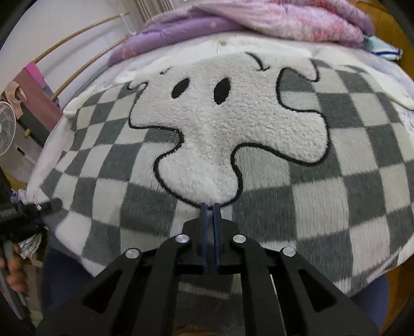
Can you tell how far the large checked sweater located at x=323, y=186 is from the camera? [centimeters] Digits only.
9.6
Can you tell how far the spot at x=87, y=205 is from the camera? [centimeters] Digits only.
13.8
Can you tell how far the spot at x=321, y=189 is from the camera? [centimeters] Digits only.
9.6
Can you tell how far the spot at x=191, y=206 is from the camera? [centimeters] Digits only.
11.7
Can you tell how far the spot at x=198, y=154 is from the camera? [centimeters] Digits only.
13.7
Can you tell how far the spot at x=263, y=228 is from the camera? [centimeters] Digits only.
9.9
